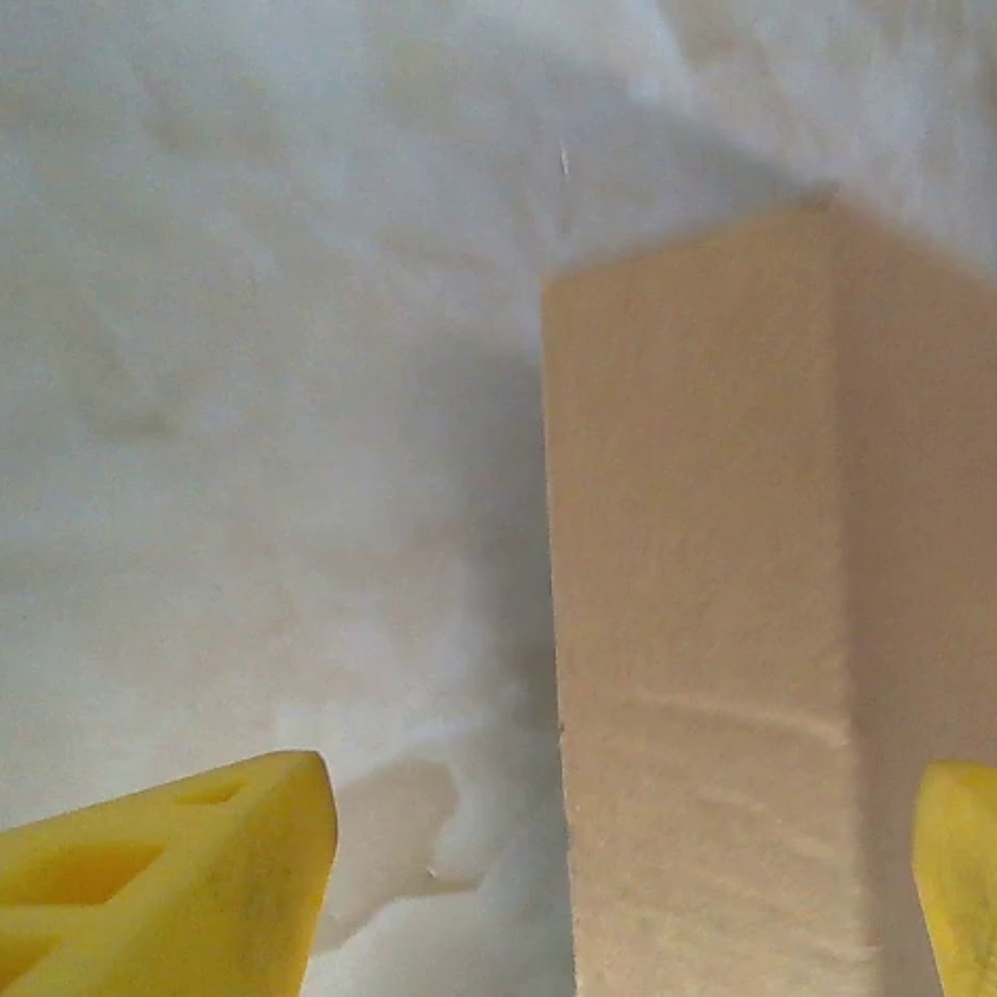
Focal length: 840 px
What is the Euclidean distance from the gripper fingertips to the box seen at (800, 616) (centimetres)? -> 3.5 centimetres
